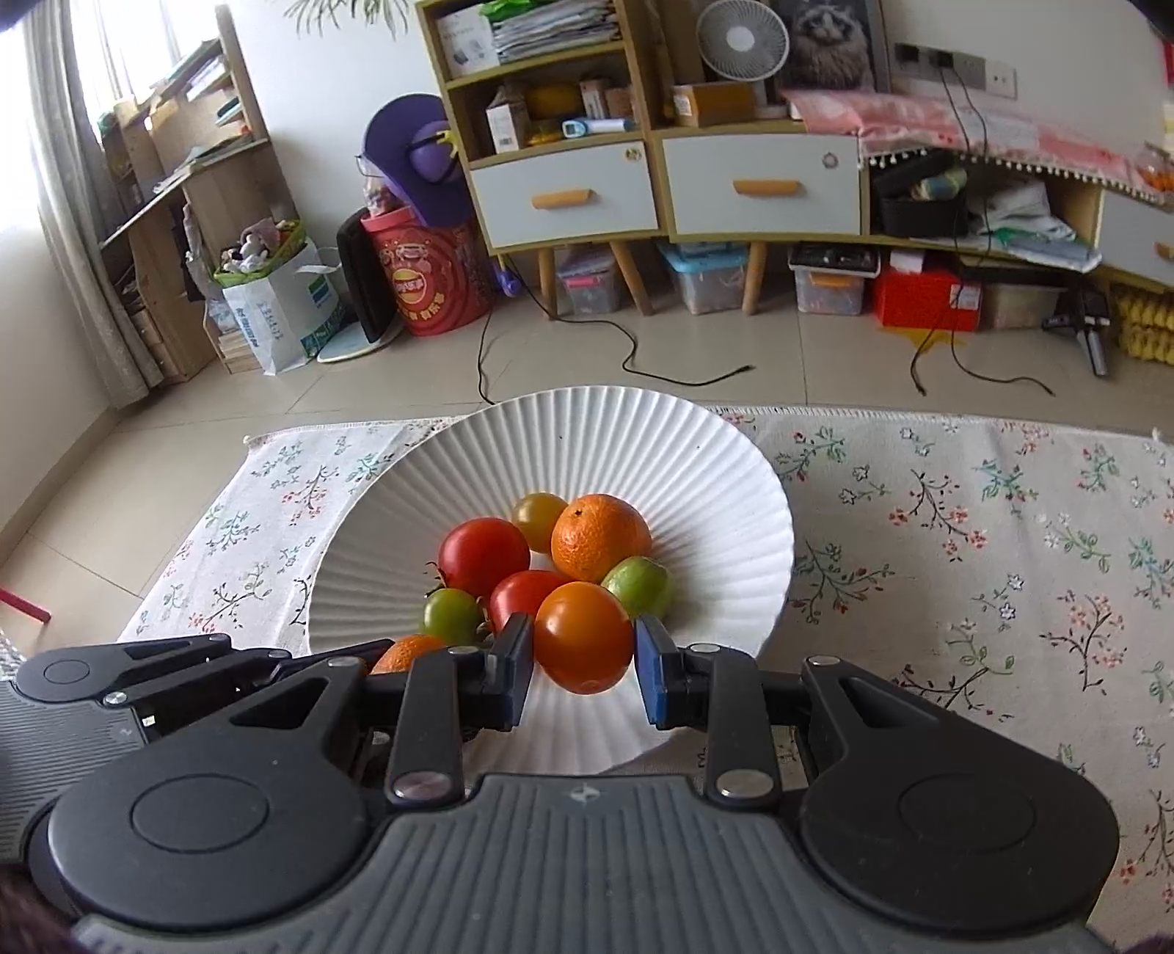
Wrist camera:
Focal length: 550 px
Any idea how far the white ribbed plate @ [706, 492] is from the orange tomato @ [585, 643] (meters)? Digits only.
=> 0.121
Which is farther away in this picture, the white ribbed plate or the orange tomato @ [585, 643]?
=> white ribbed plate
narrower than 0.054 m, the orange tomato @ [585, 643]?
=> yes
